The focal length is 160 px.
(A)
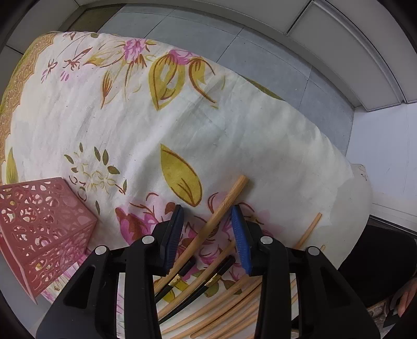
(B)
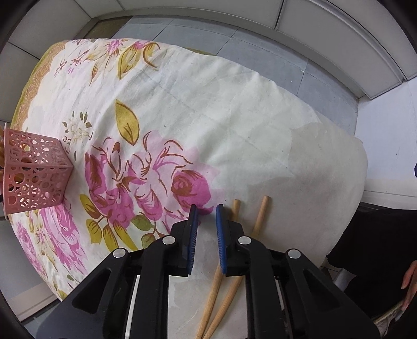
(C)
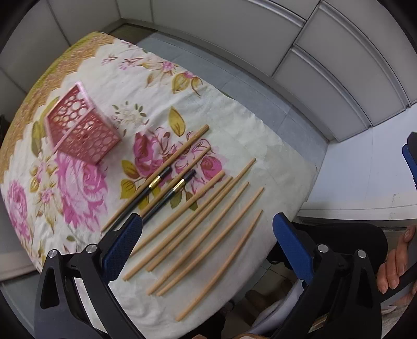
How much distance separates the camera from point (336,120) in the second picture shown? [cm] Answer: about 40.9 centimeters
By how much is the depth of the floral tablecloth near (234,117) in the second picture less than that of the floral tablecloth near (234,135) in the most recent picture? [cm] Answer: 12.3 centimeters
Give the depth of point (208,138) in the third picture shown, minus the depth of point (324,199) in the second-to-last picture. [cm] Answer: 13.0 centimeters
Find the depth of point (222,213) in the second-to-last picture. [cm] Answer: about 10.8 centimeters
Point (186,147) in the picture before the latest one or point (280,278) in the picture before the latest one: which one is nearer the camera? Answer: point (280,278) in the picture before the latest one
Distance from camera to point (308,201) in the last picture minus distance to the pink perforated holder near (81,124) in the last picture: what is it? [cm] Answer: about 42.7 centimeters
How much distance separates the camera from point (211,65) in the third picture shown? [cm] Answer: about 65.4 centimeters
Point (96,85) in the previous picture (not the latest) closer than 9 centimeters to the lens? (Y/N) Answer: N
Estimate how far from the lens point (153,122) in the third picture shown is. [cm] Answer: about 23.8 centimeters
